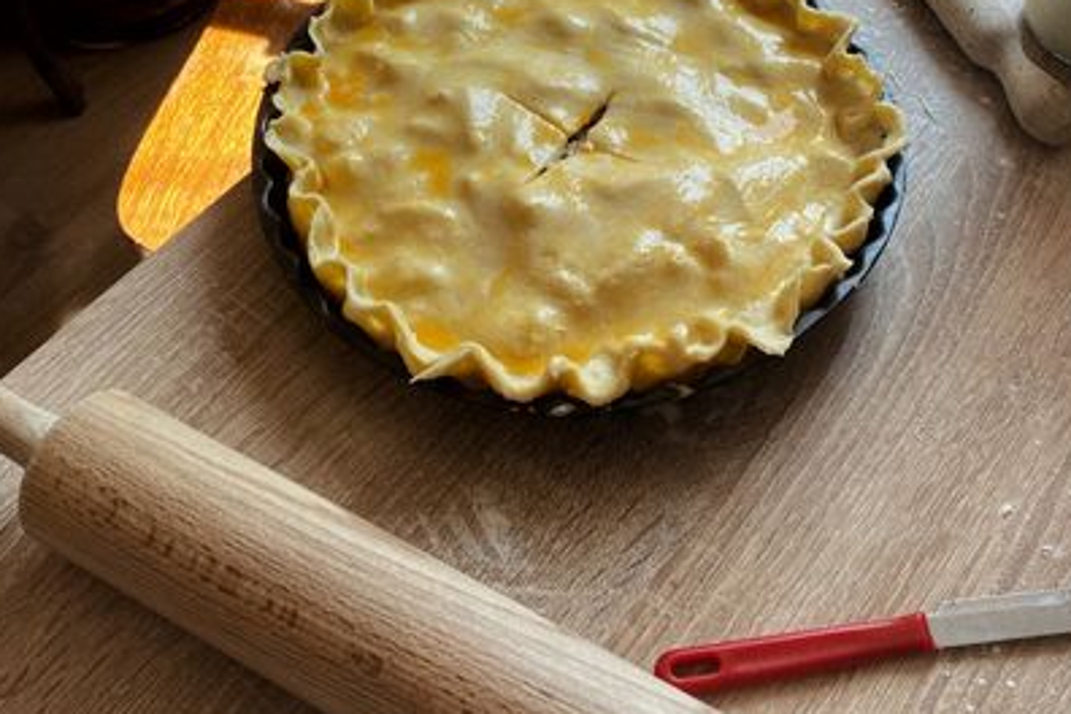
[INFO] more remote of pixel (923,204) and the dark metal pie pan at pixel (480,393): Pixel (923,204)
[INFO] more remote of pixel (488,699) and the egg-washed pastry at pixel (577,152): The egg-washed pastry at pixel (577,152)
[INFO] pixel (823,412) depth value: 70.8 cm
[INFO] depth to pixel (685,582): 66.0 cm
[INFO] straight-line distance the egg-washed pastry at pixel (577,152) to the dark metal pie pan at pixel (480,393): 14.1 cm
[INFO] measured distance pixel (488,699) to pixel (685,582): 10.9 cm
